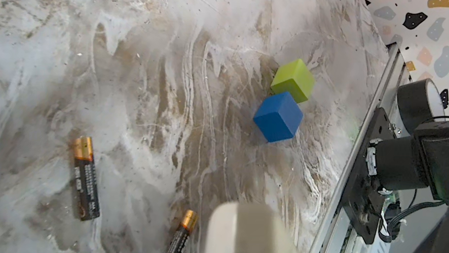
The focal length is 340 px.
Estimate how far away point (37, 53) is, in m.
0.196
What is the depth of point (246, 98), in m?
0.320
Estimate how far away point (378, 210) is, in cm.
43.1
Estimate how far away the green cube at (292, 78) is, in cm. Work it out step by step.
True size ≈ 4.1 cm
Edge pixels: (276, 73), (314, 86)
Apparent size = √((314 - 276)² + (86 - 73)²) = 40 px
Depth = focal length · true size / apparent size = 340 · 4.1 / 40 = 34.8 cm
